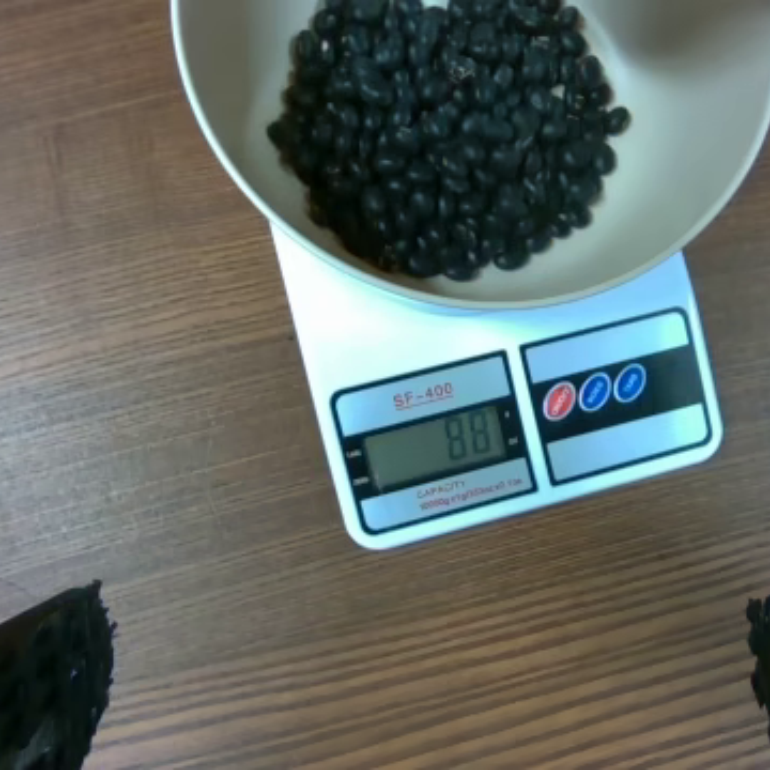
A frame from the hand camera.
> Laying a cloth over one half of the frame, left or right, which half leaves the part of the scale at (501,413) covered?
Right
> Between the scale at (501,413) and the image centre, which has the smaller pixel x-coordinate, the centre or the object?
The centre
